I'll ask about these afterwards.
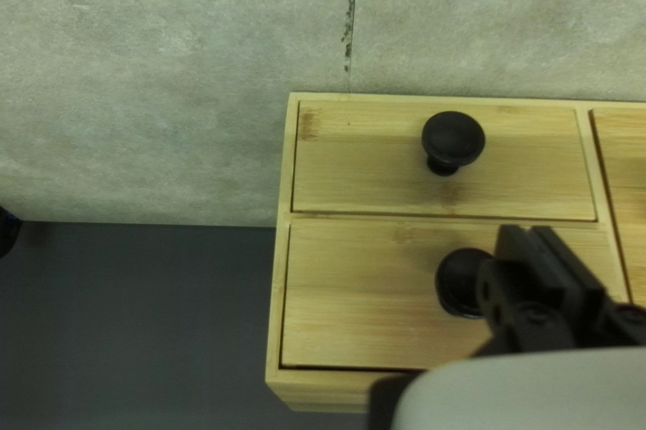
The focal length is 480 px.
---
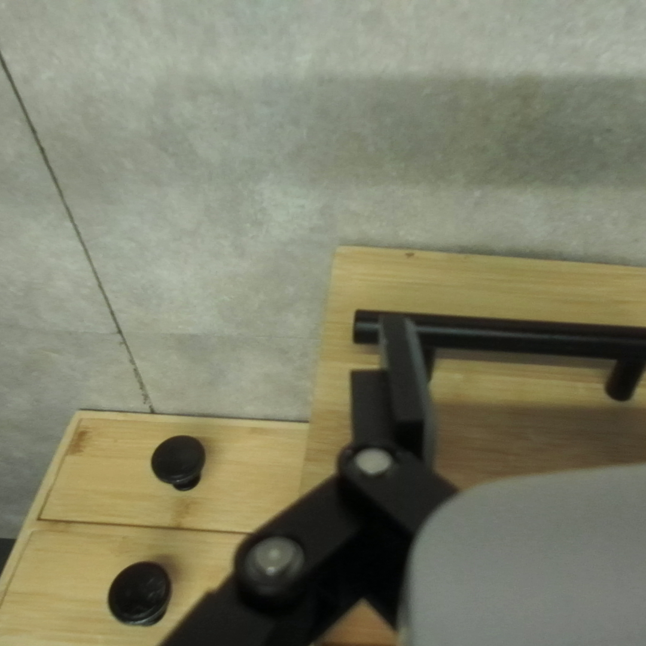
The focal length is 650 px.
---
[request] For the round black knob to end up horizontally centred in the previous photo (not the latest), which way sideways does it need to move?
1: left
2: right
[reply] 1: left
